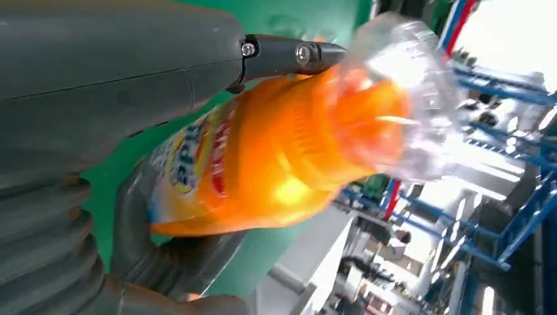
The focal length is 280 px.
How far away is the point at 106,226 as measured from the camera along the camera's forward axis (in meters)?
0.30

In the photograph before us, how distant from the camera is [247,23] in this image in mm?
380

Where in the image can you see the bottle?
(276, 151)
